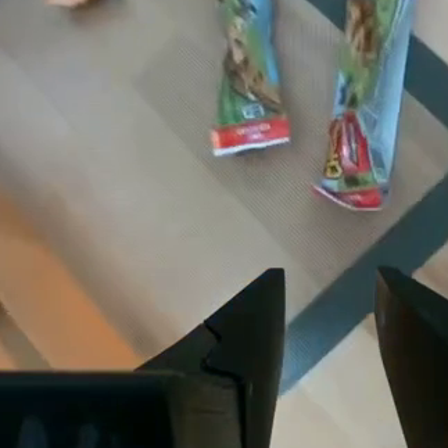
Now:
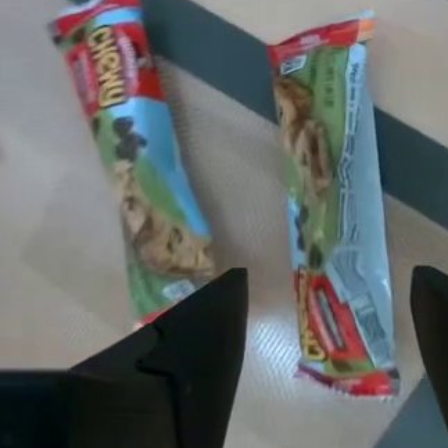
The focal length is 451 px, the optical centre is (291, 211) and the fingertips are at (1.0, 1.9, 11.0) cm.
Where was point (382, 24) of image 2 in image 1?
out of view
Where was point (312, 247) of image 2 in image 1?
[352, 95]
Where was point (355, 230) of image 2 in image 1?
[382, 94]
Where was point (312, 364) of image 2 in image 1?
[330, 182]
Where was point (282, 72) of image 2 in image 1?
out of view
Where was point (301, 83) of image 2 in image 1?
out of view
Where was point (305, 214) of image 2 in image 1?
[350, 80]
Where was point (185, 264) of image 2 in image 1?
[262, 92]
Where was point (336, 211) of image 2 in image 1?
[373, 78]
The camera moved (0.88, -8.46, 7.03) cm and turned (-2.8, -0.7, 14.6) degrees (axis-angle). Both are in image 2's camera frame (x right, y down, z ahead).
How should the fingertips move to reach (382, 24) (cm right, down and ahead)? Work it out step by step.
In image 1: out of view, so can't triangulate
Depth ≈ 17.2 cm
Right of the camera = (x - centre x) * depth / focal length = (382 - 291) * 17.2 / 451 = 3.5 cm
Down from the camera = (y - centre y) * depth / focal length = (24 - 211) * 17.2 / 451 = -7.1 cm
From the fingertips = (right, down, depth) - fingertips = (3.5, -7.1, 17.2) - (1.0, 1.9, 11.0) = (2.5, -9.0, 6.2) cm
Between the fingers? no
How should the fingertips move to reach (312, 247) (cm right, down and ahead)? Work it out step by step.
In image 1: (352, 95)
Lens distortion: small
With the camera's turn undone = (352, 95) rotated by (2.8, 0.7, -14.6) degrees = (324, 59)
Disparity in y = 59 - 247 = -188 px
Pixels from centre = 59 - 211 = -152 px
Depth = (focal length * move down - pixels from centre * move ahead) / disparity = (451 * (-8.46) - (-152) * 7.03) / (-188) = (-3815.46 - (-1068.56)) / (-188) = -2746.9 / (-188) = 14.6 cm
Right of the camera = (x - centre x) * depth / focal length = (312 - 291) * 14.6 / 451 = 0.7 cm
Down from the camera = (y - centre y) * depth / focal length = (247 - 211) * 14.6 / 451 = 1.2 cm
From the fingertips = (right, down, depth) - fingertips = (0.7, 1.2, 14.6) - (1.0, 1.9, 11.0) = (-0.3, -0.7, 3.6) cm
Between the fingers? no
